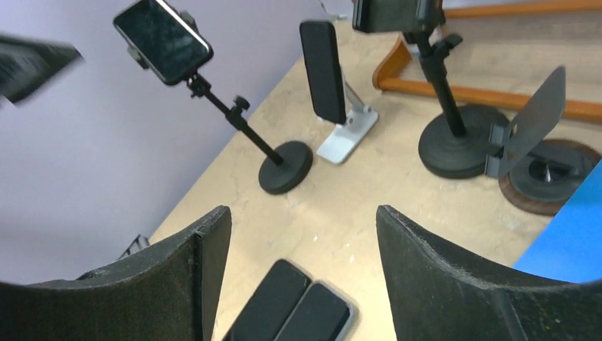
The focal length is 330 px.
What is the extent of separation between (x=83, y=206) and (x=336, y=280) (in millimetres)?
565

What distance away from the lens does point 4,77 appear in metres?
0.23

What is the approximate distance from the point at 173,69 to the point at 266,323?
0.34 m

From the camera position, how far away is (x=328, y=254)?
1.463ft

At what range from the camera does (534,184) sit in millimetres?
334

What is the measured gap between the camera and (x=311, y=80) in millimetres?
520

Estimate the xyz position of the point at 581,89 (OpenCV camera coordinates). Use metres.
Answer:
(0.324, -0.094, 0.375)

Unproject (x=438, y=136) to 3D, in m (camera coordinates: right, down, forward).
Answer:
(0.179, -0.044, 0.430)

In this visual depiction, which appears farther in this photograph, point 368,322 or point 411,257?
point 368,322

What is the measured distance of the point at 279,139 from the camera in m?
0.68

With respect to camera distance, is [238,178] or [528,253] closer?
[528,253]

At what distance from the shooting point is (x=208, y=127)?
2.597 ft

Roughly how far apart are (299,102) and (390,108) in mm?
238

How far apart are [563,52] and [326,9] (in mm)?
607

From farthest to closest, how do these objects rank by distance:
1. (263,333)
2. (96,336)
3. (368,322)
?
1. (263,333)
2. (368,322)
3. (96,336)

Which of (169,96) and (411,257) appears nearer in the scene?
(411,257)

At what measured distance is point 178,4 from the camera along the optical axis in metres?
0.69

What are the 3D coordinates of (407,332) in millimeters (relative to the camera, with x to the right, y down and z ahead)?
(34, 52, 104)

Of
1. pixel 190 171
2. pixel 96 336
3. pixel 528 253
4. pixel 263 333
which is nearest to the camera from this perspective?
pixel 96 336

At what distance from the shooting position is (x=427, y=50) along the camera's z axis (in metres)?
0.32

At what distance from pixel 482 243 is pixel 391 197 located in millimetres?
128

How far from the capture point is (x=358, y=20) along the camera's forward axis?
0.30m

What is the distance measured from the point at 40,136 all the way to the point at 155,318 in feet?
2.32
